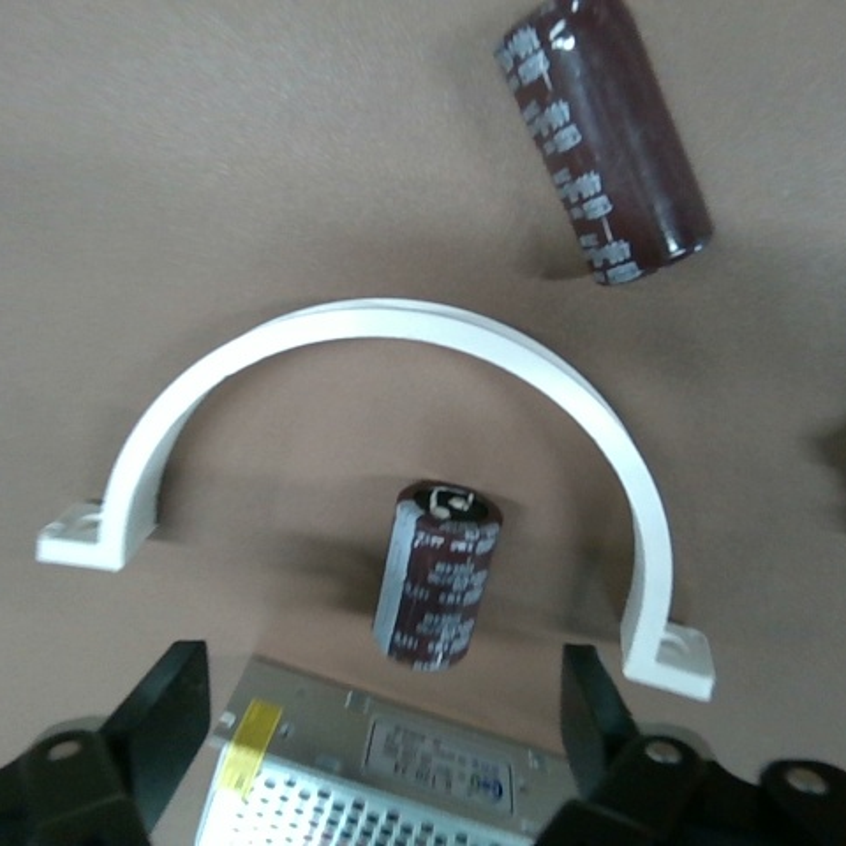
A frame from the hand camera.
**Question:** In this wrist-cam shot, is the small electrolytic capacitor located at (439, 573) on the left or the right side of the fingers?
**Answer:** right

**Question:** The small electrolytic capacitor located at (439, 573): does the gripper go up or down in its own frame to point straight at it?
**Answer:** up

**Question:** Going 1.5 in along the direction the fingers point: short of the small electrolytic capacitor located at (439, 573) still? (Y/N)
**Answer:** N

